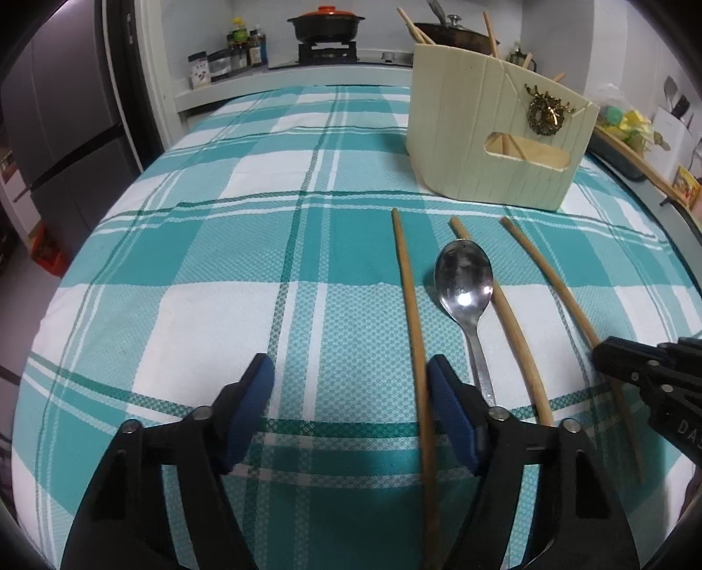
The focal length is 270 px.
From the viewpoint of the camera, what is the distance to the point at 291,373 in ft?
0.382

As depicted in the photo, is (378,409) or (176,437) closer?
(176,437)

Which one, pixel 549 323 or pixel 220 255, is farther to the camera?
pixel 220 255

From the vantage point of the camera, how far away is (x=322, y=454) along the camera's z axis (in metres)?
0.095

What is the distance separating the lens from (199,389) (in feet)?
0.359

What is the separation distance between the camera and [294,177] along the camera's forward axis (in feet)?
0.729

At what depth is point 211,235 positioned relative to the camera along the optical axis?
177 millimetres

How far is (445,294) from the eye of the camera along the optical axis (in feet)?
0.433

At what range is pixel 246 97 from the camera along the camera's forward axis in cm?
49.5

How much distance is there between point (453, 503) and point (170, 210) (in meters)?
0.288

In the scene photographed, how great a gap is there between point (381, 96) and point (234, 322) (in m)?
0.517

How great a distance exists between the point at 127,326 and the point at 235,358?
0.086m

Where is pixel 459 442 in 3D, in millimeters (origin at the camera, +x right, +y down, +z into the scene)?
(35, 49, 72)

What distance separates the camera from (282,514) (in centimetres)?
7.7

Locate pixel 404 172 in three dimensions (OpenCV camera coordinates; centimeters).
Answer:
(5.1, -10.8, 22.8)

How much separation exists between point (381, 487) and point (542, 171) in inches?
9.80

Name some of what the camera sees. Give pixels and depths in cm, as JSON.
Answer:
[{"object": "bench", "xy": [198, 272], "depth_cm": 15.5}]

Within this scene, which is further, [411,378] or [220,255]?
[220,255]
